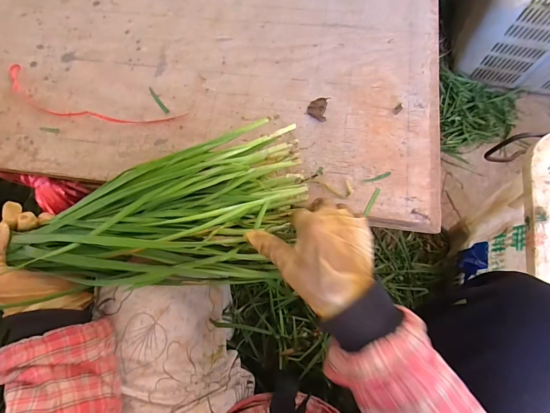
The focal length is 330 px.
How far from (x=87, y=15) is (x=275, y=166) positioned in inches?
18.69

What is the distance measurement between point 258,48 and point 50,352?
475mm

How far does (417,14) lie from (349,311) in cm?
50.3

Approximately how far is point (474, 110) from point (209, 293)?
841 millimetres

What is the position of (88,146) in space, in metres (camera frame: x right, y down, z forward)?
(-0.266, -0.085, 0.466)

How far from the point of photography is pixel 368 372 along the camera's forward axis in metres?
0.239

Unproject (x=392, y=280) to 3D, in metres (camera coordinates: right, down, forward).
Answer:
(0.244, 0.153, 0.677)

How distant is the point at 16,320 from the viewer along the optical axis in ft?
2.096

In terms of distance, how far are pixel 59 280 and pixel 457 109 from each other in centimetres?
95.2

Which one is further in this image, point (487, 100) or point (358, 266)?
point (487, 100)

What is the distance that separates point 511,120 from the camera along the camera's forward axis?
876mm

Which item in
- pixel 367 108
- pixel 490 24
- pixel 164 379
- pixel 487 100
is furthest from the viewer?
pixel 487 100

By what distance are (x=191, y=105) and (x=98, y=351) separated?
13.34 inches

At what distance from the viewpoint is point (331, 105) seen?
1.552ft

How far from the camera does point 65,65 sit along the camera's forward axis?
520mm

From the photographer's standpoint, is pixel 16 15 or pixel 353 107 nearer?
pixel 353 107

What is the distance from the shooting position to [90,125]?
0.476 metres

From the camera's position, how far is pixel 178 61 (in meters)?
0.515

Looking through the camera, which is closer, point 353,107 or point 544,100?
point 353,107

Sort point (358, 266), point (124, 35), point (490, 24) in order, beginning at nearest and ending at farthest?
point (358, 266) < point (124, 35) < point (490, 24)

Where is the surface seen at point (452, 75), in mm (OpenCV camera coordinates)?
(494, -364, 906)

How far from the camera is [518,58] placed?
814mm

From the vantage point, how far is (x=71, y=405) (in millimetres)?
287
